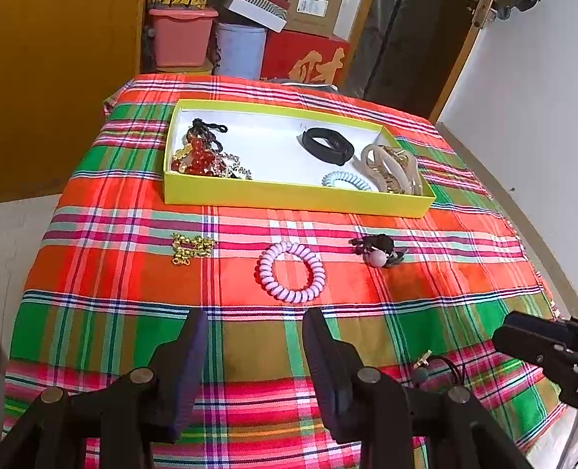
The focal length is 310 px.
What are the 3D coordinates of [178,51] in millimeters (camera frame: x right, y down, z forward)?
(-349, -604, 835)

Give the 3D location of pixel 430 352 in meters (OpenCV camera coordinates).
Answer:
(0.115, 0.093, 0.215)

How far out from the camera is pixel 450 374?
0.693 feet

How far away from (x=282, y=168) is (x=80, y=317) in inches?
9.51

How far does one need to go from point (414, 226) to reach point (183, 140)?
276 mm

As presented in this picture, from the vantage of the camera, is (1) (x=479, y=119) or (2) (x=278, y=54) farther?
(1) (x=479, y=119)

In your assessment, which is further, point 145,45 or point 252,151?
point 145,45

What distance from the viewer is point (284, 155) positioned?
34.4 cm

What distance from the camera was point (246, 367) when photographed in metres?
0.18

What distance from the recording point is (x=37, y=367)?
131 mm

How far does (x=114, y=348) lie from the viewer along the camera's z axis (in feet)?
0.53

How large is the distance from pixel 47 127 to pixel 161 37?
450mm

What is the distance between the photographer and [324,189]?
0.27 metres

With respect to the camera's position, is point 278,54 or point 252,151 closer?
point 252,151

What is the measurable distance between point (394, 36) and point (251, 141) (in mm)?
1869

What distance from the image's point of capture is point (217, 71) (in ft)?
3.35

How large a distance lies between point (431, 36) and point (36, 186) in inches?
93.49

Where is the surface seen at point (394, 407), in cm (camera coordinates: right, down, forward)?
(2.7, 4.2, 6.4)

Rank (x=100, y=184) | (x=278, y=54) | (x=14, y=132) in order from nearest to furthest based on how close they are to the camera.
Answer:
(x=100, y=184)
(x=14, y=132)
(x=278, y=54)

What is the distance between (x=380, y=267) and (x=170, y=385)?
8.89 inches

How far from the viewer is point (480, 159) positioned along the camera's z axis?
1.74 meters

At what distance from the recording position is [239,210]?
26.9 cm

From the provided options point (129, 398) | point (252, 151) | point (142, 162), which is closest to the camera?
point (129, 398)
